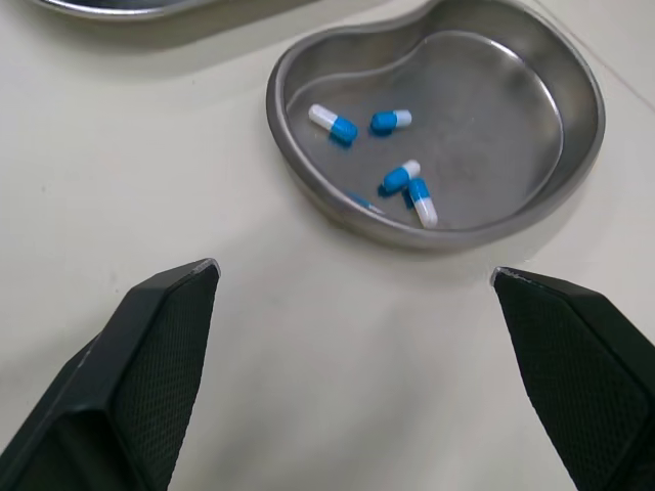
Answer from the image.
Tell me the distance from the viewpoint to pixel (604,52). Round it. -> about 26 centimetres
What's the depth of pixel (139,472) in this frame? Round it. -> about 6 centimetres
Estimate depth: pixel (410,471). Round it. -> about 13 centimetres
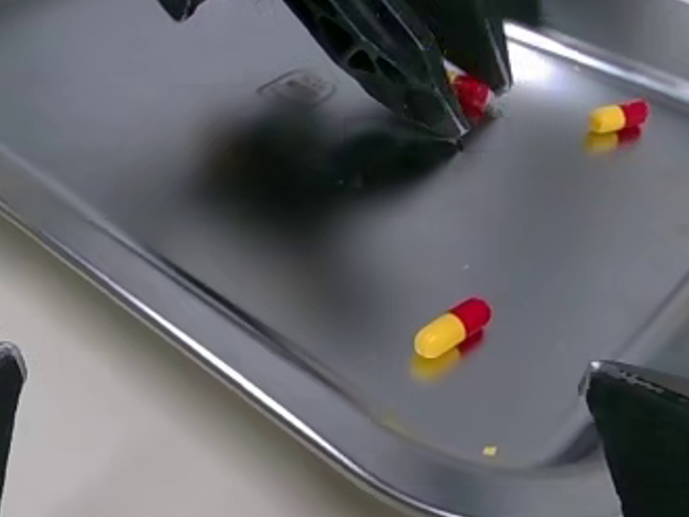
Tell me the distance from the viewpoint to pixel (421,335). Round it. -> about 19 centimetres
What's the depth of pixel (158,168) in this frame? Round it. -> about 24 centimetres
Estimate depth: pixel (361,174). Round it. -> about 24 centimetres
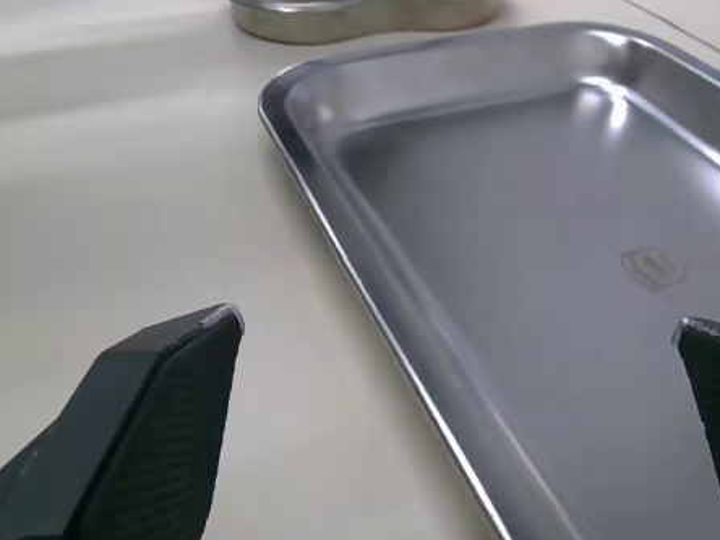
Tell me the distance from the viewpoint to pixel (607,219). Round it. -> about 25 centimetres
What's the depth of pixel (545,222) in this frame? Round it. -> about 25 centimetres
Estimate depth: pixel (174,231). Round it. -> about 26 centimetres
